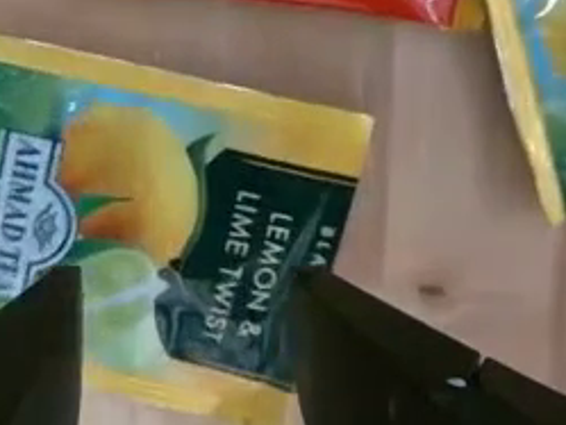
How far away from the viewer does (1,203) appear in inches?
5.25

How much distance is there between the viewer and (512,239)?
150 millimetres

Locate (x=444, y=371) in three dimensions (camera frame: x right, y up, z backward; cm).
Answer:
(1.5, -1.5, -7.7)

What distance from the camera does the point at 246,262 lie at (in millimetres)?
141

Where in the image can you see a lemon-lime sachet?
(139,237)

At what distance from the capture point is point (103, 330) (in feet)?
0.47

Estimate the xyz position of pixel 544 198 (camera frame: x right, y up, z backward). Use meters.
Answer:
(0.045, 0.003, -0.144)

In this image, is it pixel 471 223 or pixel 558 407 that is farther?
pixel 471 223

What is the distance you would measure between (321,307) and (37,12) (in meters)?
0.07

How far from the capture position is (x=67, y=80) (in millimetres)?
129

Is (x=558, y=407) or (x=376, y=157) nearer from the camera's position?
(x=558, y=407)

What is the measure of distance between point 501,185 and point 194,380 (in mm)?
69

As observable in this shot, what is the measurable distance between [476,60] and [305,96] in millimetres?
30

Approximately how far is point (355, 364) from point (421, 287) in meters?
0.07

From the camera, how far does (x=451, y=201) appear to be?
5.75 inches

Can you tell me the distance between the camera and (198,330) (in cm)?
14.5

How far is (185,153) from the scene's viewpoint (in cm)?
13.5
